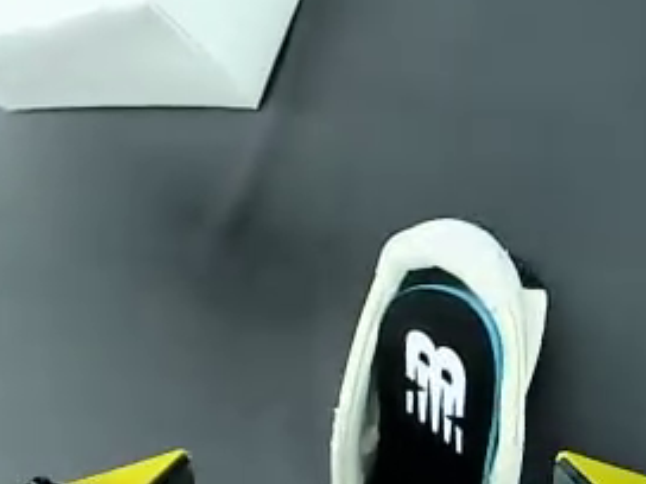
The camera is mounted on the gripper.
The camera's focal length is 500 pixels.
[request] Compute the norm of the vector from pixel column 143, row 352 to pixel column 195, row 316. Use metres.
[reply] 0.054 m
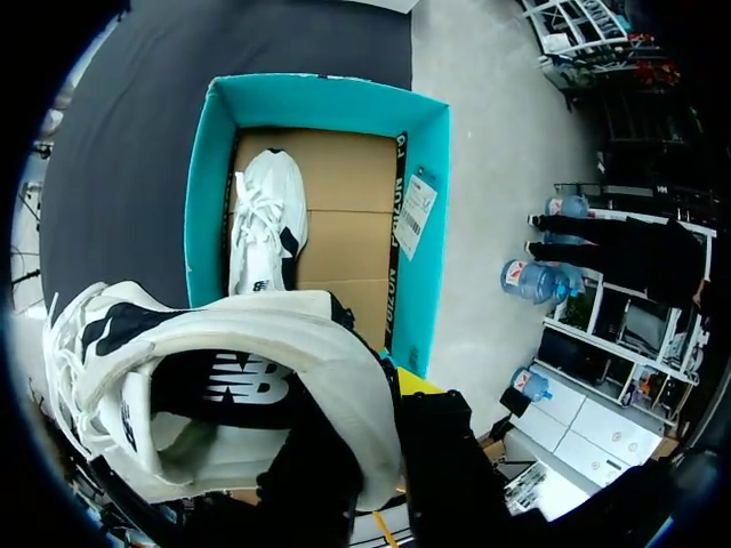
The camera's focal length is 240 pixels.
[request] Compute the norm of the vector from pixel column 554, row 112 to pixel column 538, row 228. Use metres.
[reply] 1.528 m
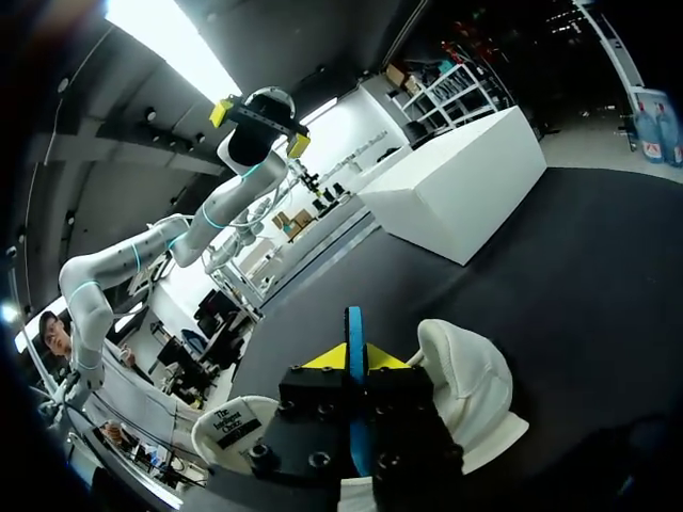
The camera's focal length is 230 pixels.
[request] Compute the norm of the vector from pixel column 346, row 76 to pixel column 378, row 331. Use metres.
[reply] 5.454 m
